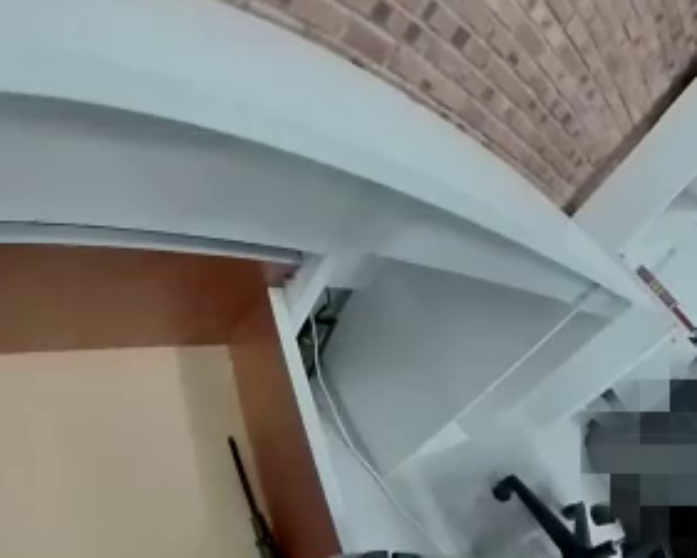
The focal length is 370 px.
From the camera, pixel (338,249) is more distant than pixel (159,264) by 3.9 centimeters.
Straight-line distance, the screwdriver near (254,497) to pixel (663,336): 150.4 centimeters.
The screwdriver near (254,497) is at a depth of 27.6 centimeters.
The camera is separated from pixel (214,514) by 25.4 centimeters.
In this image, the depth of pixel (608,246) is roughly 131.5 centimeters.
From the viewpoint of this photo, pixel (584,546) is 76.8 centimeters away.
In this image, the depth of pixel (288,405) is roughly 25.6 centimeters.
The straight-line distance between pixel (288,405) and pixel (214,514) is 11.5 centimeters.
